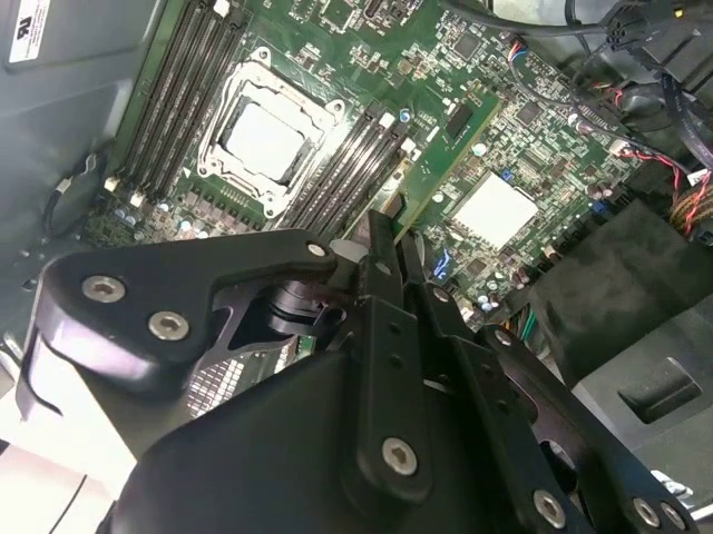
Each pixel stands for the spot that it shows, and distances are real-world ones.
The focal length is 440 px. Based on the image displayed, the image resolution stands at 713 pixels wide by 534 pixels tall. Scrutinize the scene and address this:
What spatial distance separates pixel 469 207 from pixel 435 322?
0.208 metres

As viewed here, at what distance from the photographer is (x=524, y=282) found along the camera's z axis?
33.6 cm

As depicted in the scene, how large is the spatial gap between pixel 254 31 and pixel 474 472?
276 millimetres

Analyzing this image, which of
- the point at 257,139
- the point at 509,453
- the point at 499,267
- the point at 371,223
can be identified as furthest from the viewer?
the point at 499,267

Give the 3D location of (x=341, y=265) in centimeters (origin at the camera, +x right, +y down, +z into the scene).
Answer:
(-0.4, 0.0, 12.7)

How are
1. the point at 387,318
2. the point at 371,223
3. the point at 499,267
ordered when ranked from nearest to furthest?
the point at 387,318, the point at 371,223, the point at 499,267

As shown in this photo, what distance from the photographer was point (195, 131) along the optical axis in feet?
1.004

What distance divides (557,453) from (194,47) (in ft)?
0.954

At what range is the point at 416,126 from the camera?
0.961ft

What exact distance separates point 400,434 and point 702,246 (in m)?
0.237

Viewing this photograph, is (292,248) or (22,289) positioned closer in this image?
(292,248)

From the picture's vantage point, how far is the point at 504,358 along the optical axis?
117mm

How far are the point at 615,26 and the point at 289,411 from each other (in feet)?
0.674

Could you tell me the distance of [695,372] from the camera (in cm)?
20.8

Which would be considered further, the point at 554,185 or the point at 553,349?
the point at 554,185

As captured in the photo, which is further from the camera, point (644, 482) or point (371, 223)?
point (371, 223)

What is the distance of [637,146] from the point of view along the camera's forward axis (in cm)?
27.6

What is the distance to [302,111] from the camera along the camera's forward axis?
0.288 metres

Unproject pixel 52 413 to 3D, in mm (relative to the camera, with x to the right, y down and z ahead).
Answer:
(-53, 26, 77)

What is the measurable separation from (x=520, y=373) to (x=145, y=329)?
0.089 meters

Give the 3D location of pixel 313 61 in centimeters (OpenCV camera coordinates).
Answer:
(-2.6, -12.7, 27.6)

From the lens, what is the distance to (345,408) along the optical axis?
7.6 centimetres

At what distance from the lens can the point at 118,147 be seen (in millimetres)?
316
